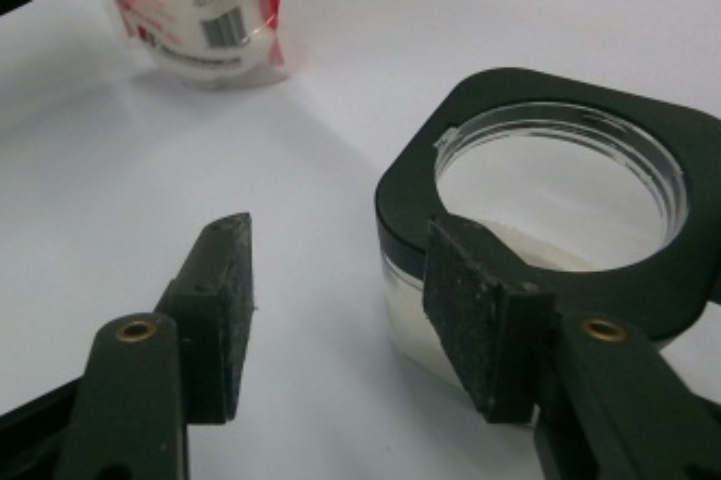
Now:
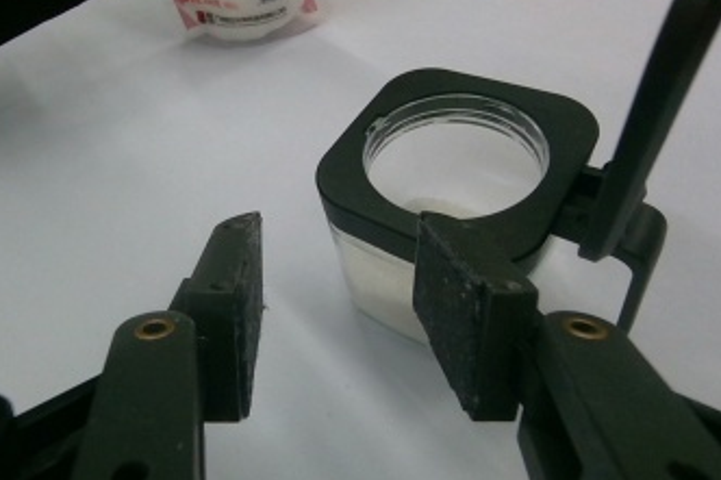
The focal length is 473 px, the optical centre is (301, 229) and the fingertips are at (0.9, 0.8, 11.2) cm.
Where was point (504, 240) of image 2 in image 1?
[644, 306]
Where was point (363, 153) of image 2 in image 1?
[435, 170]
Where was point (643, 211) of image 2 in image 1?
out of view
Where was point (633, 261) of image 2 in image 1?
out of view
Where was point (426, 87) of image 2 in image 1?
[509, 92]
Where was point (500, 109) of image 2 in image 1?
[606, 124]
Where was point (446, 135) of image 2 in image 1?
[525, 152]
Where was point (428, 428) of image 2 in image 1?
out of view
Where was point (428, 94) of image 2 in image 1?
[512, 101]
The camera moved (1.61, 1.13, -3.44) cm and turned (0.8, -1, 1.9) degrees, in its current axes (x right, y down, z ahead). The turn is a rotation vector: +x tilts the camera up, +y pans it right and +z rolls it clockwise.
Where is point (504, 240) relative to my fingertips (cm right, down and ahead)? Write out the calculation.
Match in image 1: (644, 306)
Lens distortion: small
With the camera's turn undone = (644, 306) rotated by (-0.8, 1, -1.9) degrees = (660, 302)
Disparity in x = 660 − 504 = 156 px
Pixels from centre = 660 − 301 = 359 px
Depth = (focal length × move right − pixels from centre × move ahead) / disparity = (473 × 1.61 − 359 × (-3.44)) / 156 = (761.53 − (-1234.96)) / 156 = 1996.49 / 156 = 12.8 cm
Right of the camera = (x − centre x) × depth / focal length = (504 − 301) × 12.8 / 473 = 5.5 cm
Down from the camera = (y − centre y) × depth / focal length = (240 − 229) × 12.8 / 473 = 0.3 cm
From the fingertips = (right, down, depth) − fingertips = (5.5, 0.3, 12.8) − (0.9, 0.8, 11.2) = (4.6, -0.5, 1.6) cm
Between the fingers? no
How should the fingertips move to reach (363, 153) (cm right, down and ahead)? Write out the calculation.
Match in image 1: (435, 170)
Lens distortion: small
With the camera's turn undone = (435, 170) rotated by (-0.8, 1, -1.9) degrees = (442, 172)
Disparity in x = 442 − 363 = 79 px
Pixels from centre = 442 − 301 = 141 px
Depth = (focal length × move right − pixels from centre × move ahead) / disparity = (473 × 1.61 − 141 × (-3.44)) / 79 = (761.53 − (-485.04)) / 79 = 1246.57 / 79 = 15.8 cm
Right of the camera = (x − centre x) × depth / focal length = (363 − 301) × 15.8 / 473 = 2.1 cm
Down from the camera = (y − centre y) × depth / focal length = (153 − 229) × 15.8 / 473 = -2.5 cm
From the fingertips = (right, down, depth) − fingertips = (2.1, -2.5, 15.8) − (0.9, 0.8, 11.2) = (1.2, -3.3, 4.6) cm
Between the fingers? no
